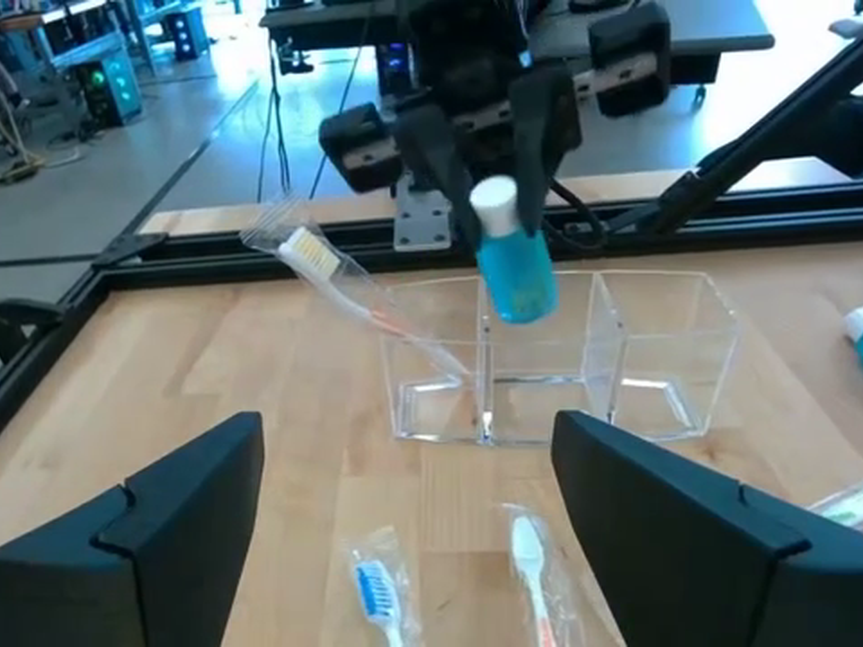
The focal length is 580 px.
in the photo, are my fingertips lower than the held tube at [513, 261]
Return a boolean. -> true
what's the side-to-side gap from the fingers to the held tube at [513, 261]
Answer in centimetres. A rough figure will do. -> right 7 cm
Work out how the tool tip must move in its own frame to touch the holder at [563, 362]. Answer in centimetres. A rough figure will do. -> right 13 cm, down 10 cm, forward 27 cm
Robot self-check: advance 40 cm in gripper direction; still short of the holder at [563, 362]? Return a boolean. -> false
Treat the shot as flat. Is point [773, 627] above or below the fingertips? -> below
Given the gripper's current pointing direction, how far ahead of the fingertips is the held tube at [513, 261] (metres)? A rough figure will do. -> 0.18 m
